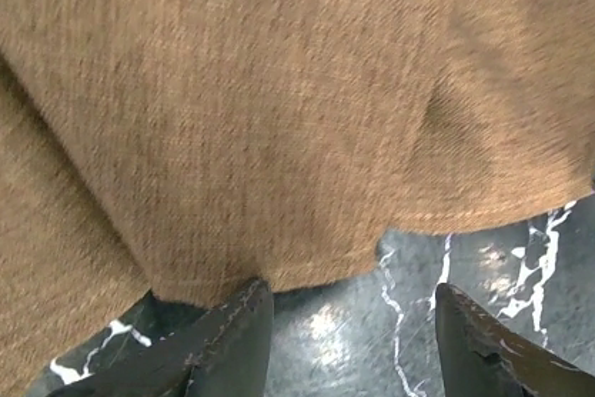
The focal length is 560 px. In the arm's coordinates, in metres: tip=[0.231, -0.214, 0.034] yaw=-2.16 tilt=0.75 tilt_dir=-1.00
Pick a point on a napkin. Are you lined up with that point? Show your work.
Napkin: at (264, 64)
Where the gripper would land, going straight down: (338, 280)
Error right in the picture ≈ -0.023 m
Error up in the picture ≈ 0.059 m
Picture right, in the arm's axes = (cos(yaw), sin(yaw)) = (cos(-2.16), sin(-2.16)) = (-0.556, -0.831)
Picture up, in the arm's axes = (-sin(yaw), cos(yaw)) = (0.831, -0.556)
Move = error right · picture right + error up · picture up = -0.023 · (-0.556, -0.831) + 0.059 · (0.831, -0.556) = (0.062, -0.014) m
Goal = tip + move = (0.231, -0.214) + (0.062, -0.014) = (0.293, -0.228) m
Distance to move = √(0.062² + (-0.014)²) = 0.064 m
Lined up (within 0.02 m)? 0.064 ≥ 0.02, so no
